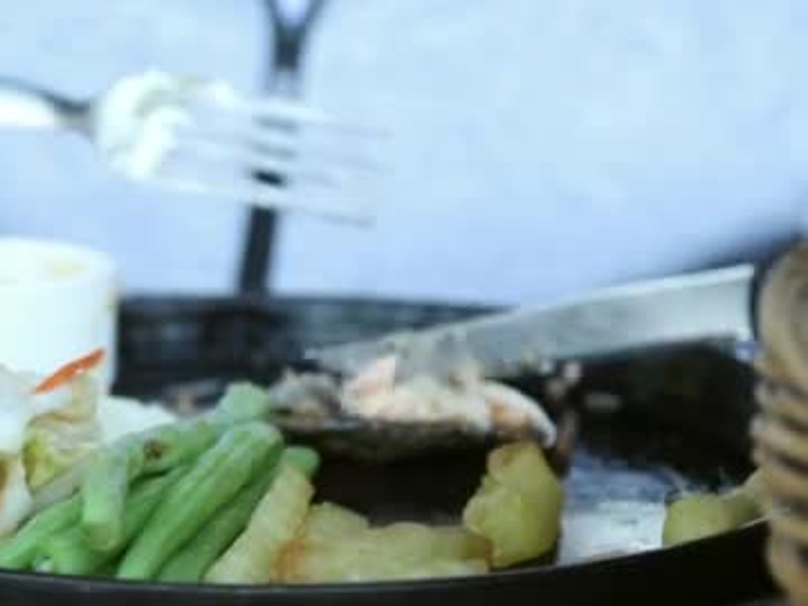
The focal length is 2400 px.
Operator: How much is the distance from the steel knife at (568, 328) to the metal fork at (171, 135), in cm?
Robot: Roughly 13 cm in a straight line.
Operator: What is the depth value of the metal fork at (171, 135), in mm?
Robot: The metal fork at (171, 135) sits about 679 mm away.
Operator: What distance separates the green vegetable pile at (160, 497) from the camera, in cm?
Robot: I'd estimate 50 cm.
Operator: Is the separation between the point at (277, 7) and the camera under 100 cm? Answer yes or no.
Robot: yes
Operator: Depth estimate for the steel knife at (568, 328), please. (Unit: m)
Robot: Depth: 0.62 m.
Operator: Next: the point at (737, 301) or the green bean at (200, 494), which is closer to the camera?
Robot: The green bean at (200, 494) is the nearer one.
